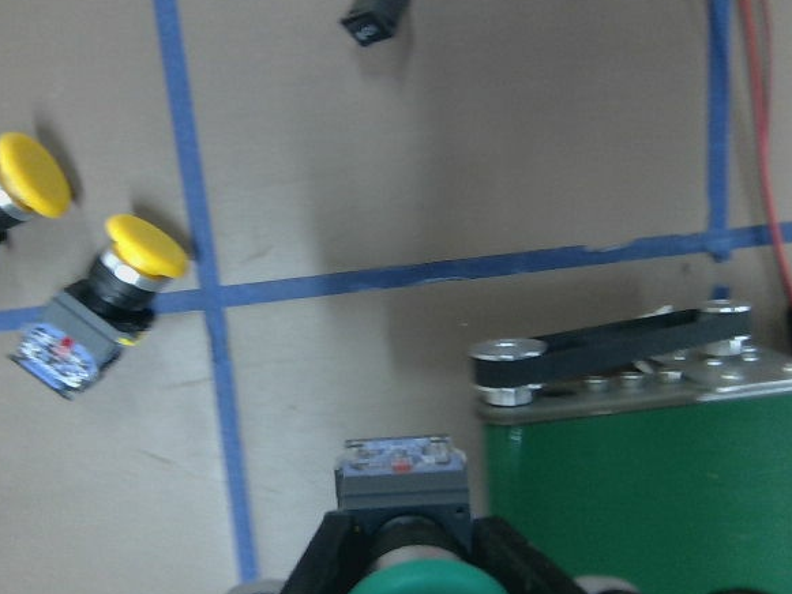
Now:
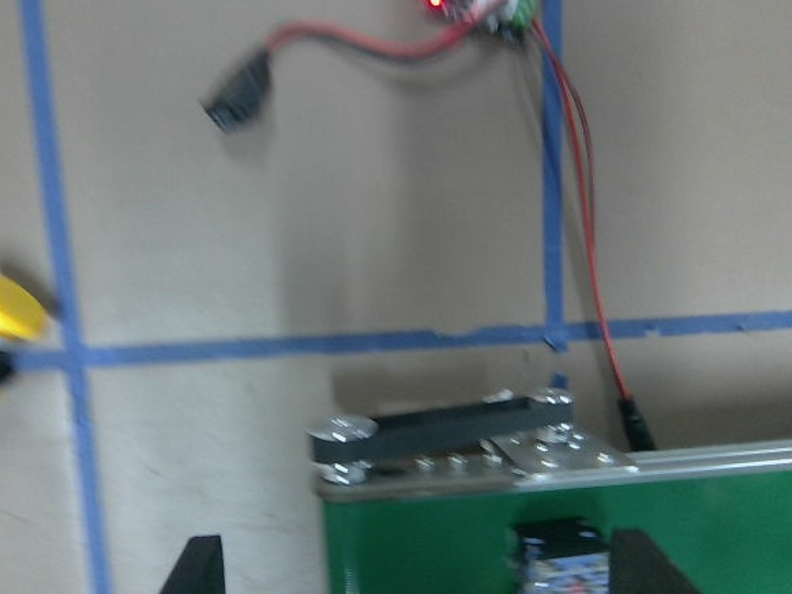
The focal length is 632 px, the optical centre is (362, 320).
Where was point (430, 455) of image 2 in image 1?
[598, 374]
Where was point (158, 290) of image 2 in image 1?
[291, 221]
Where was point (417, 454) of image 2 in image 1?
[585, 373]
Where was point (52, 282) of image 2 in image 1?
[186, 222]
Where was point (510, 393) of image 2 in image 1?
[669, 307]
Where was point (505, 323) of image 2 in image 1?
[660, 233]
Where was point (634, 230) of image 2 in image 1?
out of view
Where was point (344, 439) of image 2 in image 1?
[511, 359]
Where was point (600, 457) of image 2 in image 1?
[786, 367]
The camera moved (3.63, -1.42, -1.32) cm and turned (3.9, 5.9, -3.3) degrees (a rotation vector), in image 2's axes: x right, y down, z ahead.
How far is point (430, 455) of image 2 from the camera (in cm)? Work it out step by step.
Same point in image 1: (598, 374)
Lens distortion: small
Corrected for the turn = (598, 374) rotated by (-3.9, -5.9, 3.3) degrees = (523, 427)
Shift in x = 523 - 430 = 93 px
Pixels from centre = 523 - 362 = 161 px
Depth = (focal length * move right - pixels from centre * move ahead) / shift = (632 * 3.63 - 161 * (-1.32)) / 93 = (2294.16 - (-212.52)) / 93 = 2506.68 / 93 = 27.0 cm
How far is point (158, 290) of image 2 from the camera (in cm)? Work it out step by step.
Same point in image 1: (291, 221)
Lens distortion: small
Corrected for the turn = (291, 221) rotated by (-3.9, -5.9, 3.3) degrees = (230, 258)
Shift in x = 230 - 158 = 72 px
Pixels from centre = 230 - 362 = -132 px
Depth = (focal length * move right - pixels from centre * move ahead) / shift = (632 * 3.63 - (-132) * (-1.32)) / 72 = (2294.16 - 174.24) / 72 = 2119.92 / 72 = 29.4 cm
